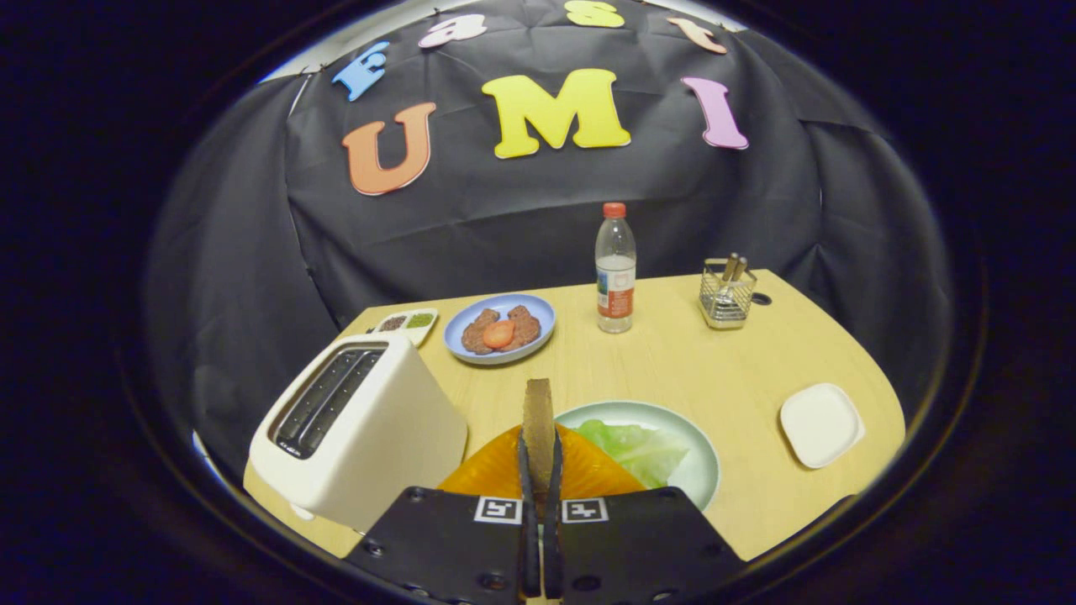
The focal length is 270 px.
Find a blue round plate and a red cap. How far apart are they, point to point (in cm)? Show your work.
Blue round plate: pixel (506, 301), depth ≈ 57.0 cm
Red cap: pixel (614, 211), depth ≈ 36.2 cm
Offset across the image ≈ 23.4 cm
Depth offset = 57.0 − 36.2 = 20.8 cm
Distance = √(offset across the image² + depth offset²) = √(23.4² + 20.8²) = 31.3 cm
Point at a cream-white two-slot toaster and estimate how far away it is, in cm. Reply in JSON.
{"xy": [360, 435], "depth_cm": 12.1}
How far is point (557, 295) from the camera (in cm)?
63.3
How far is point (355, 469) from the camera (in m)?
0.10
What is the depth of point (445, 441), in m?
0.22
